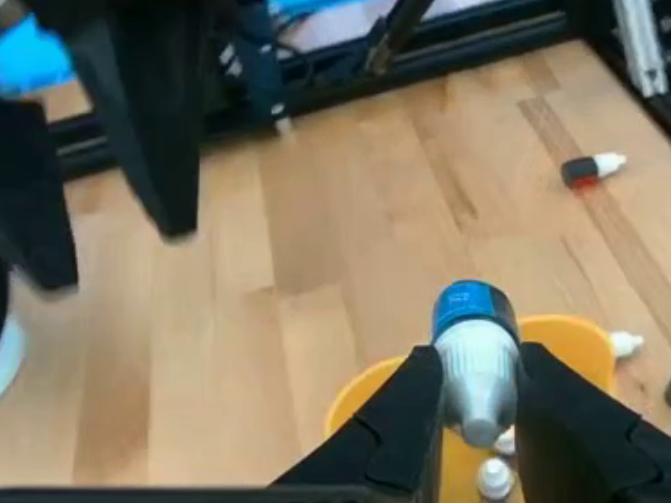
the surface at (585, 110) distance from viewpoint (inches) ... 19.0
the surface at (220, 171) distance from lens (inches) ... 21.3
the surface at (220, 92) depth (from camera) (inches) ... 21.8
the surface at (240, 397) depth (inches) ... 15.3
distance camera to the surface at (321, 313) (inches) ... 16.4
